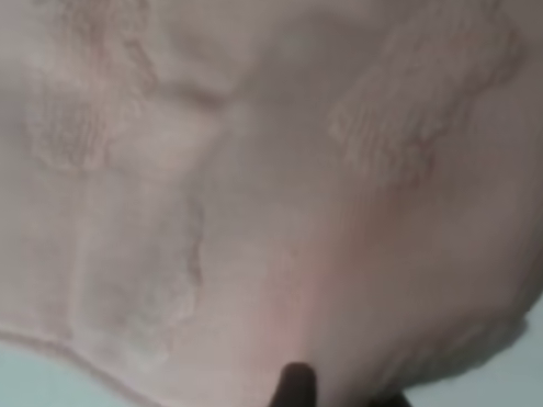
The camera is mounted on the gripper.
Judging from the image, how far is the surface at column 82, row 165 from the surface at column 10, row 298?
Answer:
40 mm
Judging from the image, how far is the surface at column 12, row 51 from the surface at column 112, row 222?
Answer:
47 mm
Judging from the image, how far is the surface at column 12, row 106 from the surface at column 42, row 374?
Answer:
68 mm
